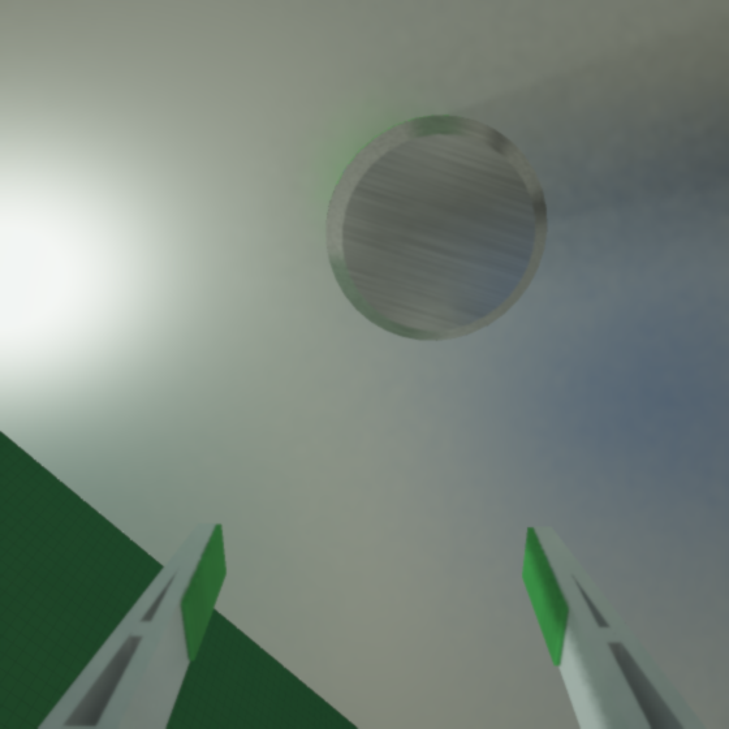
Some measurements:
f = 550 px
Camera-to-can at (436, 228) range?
127mm

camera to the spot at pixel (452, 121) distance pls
121mm

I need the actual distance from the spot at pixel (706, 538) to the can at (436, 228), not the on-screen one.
301mm

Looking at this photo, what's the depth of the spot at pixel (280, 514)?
317mm

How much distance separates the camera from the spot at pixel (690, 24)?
228mm

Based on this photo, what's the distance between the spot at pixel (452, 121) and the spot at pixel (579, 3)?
157mm

